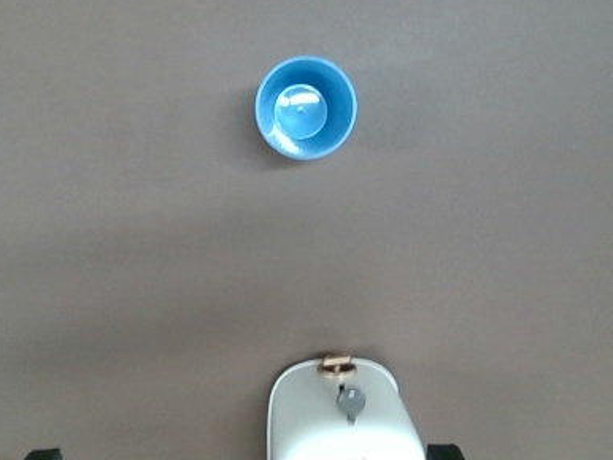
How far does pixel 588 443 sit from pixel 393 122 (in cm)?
41.2

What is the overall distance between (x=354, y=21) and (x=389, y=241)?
21.9 centimetres

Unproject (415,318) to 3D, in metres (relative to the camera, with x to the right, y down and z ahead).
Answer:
(0.113, 0.092, 0.644)

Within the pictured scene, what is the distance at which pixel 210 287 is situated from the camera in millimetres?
630

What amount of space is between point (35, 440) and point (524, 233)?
563mm

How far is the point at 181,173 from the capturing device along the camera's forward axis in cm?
60.9

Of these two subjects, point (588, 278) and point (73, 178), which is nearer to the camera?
point (73, 178)

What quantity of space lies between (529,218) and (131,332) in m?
0.426

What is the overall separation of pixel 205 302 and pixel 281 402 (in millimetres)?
129

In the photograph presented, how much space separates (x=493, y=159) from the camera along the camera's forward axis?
2.030 ft

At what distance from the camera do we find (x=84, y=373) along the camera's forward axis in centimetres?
64.0

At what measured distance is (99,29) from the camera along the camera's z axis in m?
0.581

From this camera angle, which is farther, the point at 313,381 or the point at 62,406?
the point at 62,406

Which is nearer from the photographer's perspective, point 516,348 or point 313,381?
point 313,381

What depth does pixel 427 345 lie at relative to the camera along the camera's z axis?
0.650 m

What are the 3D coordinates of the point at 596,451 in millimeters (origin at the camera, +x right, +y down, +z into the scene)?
(318, 243, 679)

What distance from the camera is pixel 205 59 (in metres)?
0.591

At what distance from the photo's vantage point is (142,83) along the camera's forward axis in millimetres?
592

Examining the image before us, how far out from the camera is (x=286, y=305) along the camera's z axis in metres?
0.636

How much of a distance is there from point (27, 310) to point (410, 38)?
47.3 cm

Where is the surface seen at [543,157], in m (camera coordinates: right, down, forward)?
(0.237, -0.072, 0.620)
